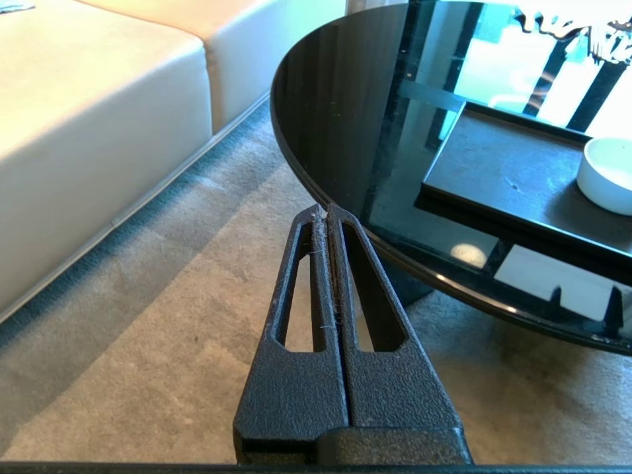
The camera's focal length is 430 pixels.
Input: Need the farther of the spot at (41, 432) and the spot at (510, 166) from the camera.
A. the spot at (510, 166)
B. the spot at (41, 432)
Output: B
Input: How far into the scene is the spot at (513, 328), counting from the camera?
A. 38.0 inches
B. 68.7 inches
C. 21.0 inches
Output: A
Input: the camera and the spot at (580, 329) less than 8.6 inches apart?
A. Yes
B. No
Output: B
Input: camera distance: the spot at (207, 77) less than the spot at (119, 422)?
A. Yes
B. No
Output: B
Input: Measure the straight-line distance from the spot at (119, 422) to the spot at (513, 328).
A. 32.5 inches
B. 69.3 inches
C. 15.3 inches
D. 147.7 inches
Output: A
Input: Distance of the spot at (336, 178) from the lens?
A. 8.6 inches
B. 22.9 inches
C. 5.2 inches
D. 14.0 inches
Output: B
